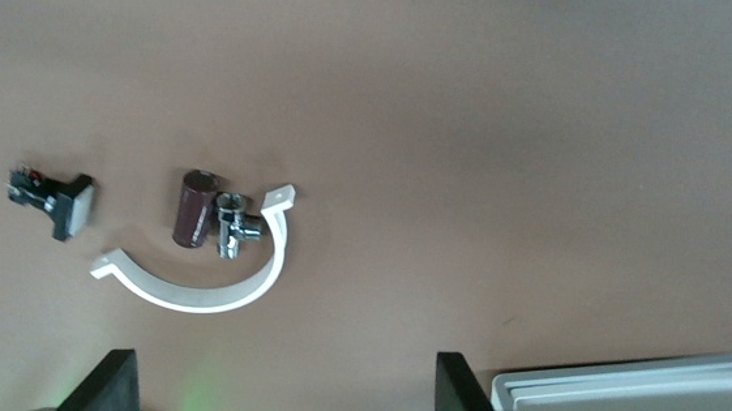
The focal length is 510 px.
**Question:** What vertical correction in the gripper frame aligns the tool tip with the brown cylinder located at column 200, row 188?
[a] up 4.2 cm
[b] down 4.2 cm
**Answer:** a

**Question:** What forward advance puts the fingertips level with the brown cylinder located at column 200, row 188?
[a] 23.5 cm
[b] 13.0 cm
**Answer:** a

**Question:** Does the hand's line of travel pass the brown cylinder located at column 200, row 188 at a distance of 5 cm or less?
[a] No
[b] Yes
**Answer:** a

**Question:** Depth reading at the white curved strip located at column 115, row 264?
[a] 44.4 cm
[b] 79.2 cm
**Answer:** a

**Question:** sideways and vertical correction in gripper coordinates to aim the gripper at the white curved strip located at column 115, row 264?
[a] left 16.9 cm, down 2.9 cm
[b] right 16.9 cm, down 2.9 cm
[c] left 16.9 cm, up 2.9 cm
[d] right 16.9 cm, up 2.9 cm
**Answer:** a

